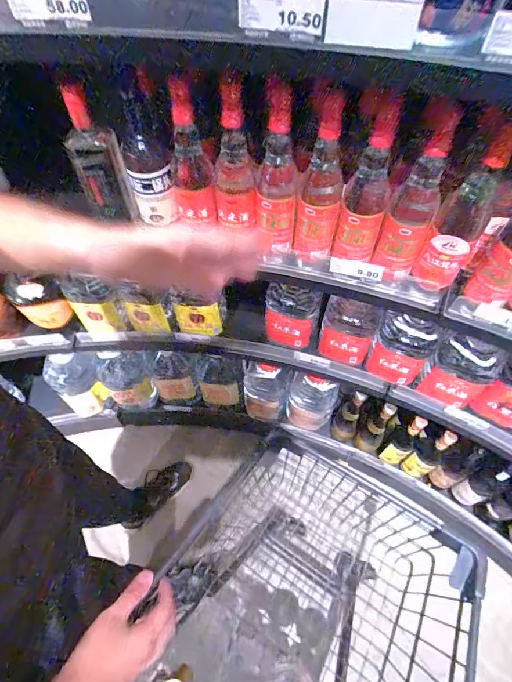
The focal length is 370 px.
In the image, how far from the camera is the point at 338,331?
2.681 ft

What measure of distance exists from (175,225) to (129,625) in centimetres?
58.7

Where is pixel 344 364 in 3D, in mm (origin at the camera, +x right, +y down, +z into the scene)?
(213, 57, 901)

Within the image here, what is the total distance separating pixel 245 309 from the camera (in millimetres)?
850

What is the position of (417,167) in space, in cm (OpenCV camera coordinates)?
(22.2, -23.9, 51.5)

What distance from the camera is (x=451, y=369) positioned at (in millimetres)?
750

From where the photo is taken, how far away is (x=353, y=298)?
700 millimetres

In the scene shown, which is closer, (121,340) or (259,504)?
(121,340)

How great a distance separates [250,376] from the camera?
1.045 meters

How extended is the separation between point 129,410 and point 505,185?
3.785 feet

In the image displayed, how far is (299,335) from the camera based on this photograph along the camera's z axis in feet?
2.890

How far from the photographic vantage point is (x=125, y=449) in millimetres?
1300

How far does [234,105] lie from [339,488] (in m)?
1.060

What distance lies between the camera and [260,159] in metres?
0.582

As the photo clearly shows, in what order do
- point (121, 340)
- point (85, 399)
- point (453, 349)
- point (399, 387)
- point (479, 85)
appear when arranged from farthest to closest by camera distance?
point (85, 399)
point (121, 340)
point (399, 387)
point (453, 349)
point (479, 85)

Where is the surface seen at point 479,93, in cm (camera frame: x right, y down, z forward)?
(23.8, -26.5, 39.8)

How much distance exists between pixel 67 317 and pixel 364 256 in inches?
27.85

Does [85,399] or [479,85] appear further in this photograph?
[85,399]

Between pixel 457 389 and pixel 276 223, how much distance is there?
0.517 meters

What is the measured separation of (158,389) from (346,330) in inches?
24.93

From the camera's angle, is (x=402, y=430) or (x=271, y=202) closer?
(x=271, y=202)

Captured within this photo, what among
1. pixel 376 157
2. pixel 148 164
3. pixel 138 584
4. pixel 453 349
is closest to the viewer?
pixel 138 584

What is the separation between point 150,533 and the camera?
45.86 inches
